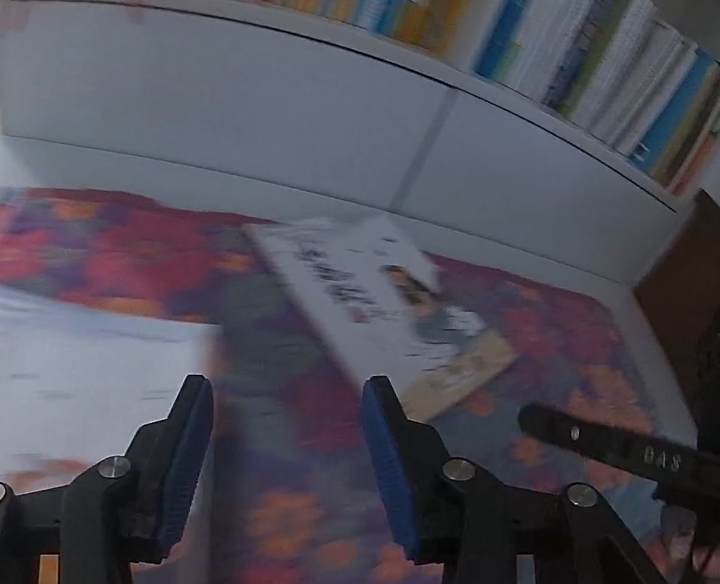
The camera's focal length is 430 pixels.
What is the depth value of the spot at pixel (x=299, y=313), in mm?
Roughly 331mm.

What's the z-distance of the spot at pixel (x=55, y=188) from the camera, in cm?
The camera is 32cm from the spot at pixel (x=55, y=188).

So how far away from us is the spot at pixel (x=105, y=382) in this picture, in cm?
It's 17cm away.

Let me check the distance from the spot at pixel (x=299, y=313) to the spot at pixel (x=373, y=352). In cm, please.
Around 6cm.

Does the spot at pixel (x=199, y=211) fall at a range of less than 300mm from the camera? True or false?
False.

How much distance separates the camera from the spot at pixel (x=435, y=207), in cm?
I'd estimate 53cm.

